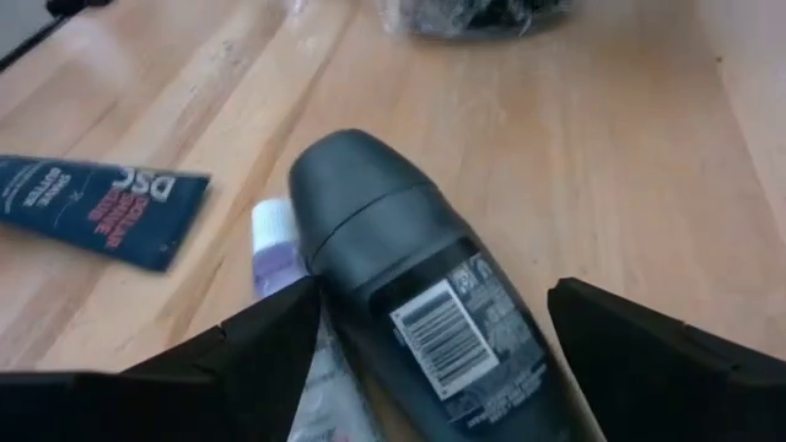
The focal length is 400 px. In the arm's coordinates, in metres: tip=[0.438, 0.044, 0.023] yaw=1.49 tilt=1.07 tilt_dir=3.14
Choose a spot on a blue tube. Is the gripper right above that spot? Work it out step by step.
Blue tube: at (116, 209)
Where the gripper would land: (433, 291)
Offset right in the picture ≈ -0.128 m
Offset up in the picture ≈ 0.053 m
Picture right, in the arm's axes = (cos(yaw), sin(yaw)) = (cos(1.49), sin(1.49)) = (0.081, 0.997)
Picture up, in the arm's axes = (-sin(yaw), cos(yaw)) = (-0.997, 0.081)
Move = offset right × picture right + offset up × picture up = -0.128 × (0.081, 0.997) + 0.053 × (-0.997, 0.081) = (-0.063, -0.123) m
Goal = tip + move = (0.438, 0.044) + (-0.063, -0.123) = (0.375, -0.079) m
Distance to move = √((-0.063)² + (-0.123)²) = 0.138 m
Lined up (within 0.02 m)? 0.138 ≥ 0.02, so no
